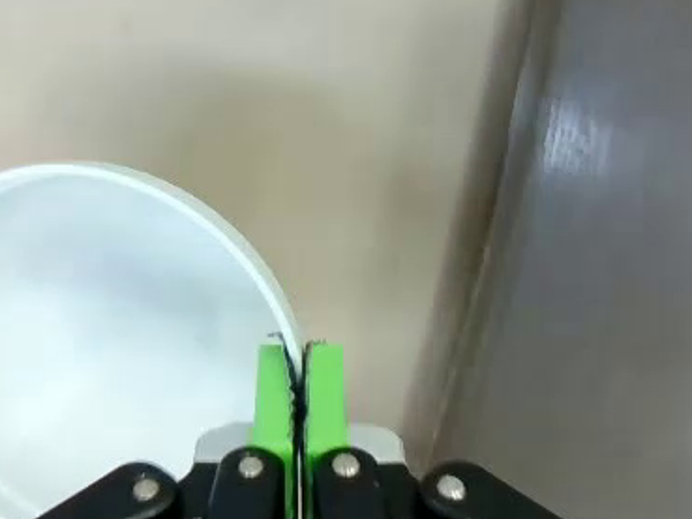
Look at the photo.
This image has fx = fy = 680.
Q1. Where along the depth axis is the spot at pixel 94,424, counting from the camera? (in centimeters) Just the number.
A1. 18.6

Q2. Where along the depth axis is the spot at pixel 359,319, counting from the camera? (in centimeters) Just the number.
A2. 30.0

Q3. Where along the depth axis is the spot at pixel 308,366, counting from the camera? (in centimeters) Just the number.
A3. 14.0

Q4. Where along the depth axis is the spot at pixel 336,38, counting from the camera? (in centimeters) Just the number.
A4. 25.6

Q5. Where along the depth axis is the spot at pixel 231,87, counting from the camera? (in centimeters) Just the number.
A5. 26.4

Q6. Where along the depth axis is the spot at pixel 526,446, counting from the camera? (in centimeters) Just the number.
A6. 32.0

